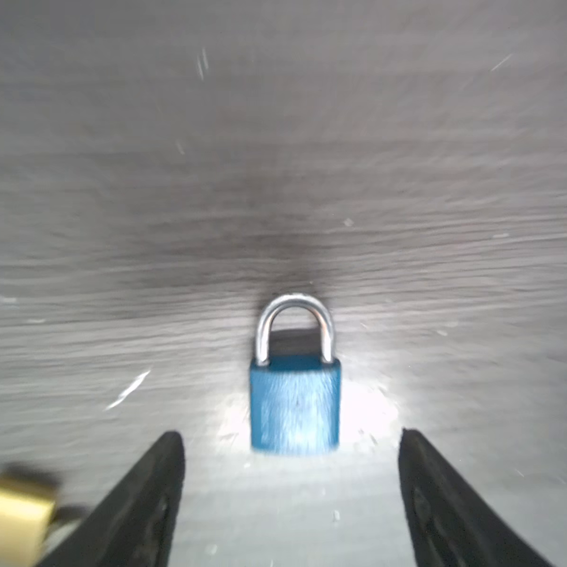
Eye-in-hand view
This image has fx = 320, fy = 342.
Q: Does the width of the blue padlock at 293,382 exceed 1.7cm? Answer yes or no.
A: yes
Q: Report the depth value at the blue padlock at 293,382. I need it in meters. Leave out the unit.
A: 0.125
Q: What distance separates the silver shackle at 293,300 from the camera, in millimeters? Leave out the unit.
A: 131
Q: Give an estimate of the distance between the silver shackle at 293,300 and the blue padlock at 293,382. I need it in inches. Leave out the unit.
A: 1.2
